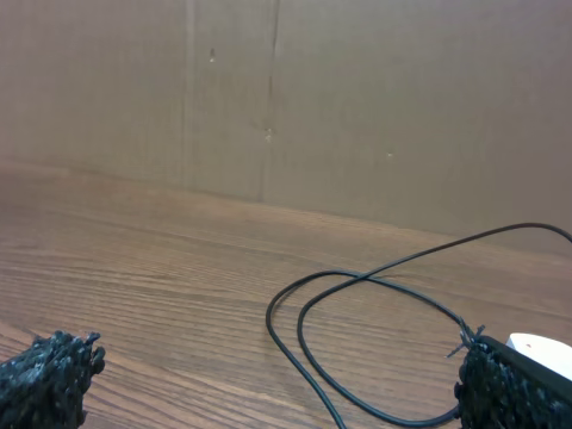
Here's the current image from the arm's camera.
Determine whether the spot at [285, 274] is positioned farther from the camera than the spot at [215, 168]. (yes/no)
Answer: No.
Which object, the spot at [191, 349] or the spot at [5, 283], has more distance to the camera?
Answer: The spot at [5, 283].
Estimate depth: the spot at [440, 168]. (Unit: cm) Say it as you would aloud.
Answer: Fifty-eight centimetres.
i need the depth for the spot at [381, 348]
(Unit: cm) Say it as you would aloud.
Answer: Thirty-seven centimetres.
Work out how far the spot at [137, 30] is from the camera's viewpoint. (Unit: cm) Say it as you would aloud.
Answer: Sixty centimetres.
